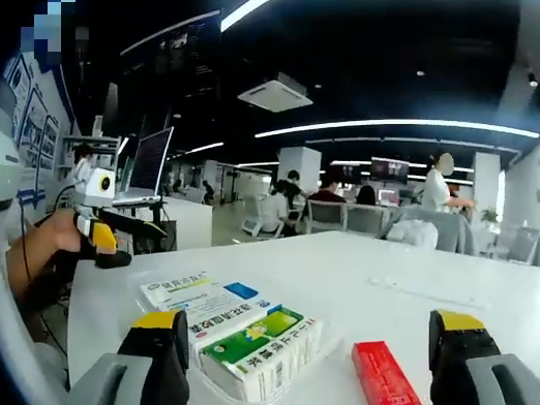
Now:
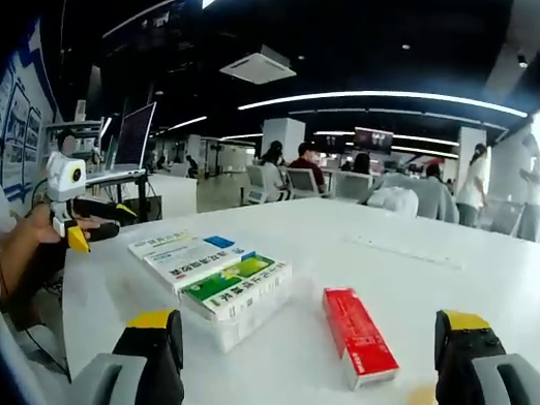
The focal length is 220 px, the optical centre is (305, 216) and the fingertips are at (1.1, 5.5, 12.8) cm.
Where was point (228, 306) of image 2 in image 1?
[256, 372]
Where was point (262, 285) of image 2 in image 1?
[292, 347]
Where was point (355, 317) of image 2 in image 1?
[388, 375]
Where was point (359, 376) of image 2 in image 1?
out of view
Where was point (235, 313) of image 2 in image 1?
[264, 380]
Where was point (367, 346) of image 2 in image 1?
out of view
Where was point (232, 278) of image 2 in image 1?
[259, 338]
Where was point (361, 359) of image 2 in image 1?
out of view
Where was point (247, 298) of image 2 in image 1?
[277, 362]
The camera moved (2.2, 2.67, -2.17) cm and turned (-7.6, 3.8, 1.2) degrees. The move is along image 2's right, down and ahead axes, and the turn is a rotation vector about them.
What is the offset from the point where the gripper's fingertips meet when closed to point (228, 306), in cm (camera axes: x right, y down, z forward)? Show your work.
In image 1: (256, 372)
Lens distortion: too large to triangulate
Depth: about 16.6 cm
Right of the camera: about -6.6 cm
Down from the camera: about 7.6 cm
Offset = (right, down, depth) - fingertips = (-6.6, 7.6, 16.6) - (1.1, 5.5, 12.8) = (-7.7, 2.1, 3.8) cm
Between the fingers? no
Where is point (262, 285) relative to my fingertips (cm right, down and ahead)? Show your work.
In image 1: (292, 347)
Lens distortion: too large to triangulate
Depth: about 20.9 cm
Right of the camera: about -4.4 cm
Down from the camera: about 6.9 cm
Offset = (right, down, depth) - fingertips = (-4.4, 6.9, 20.9) - (1.1, 5.5, 12.8) = (-5.5, 1.4, 8.1) cm
Between the fingers? no
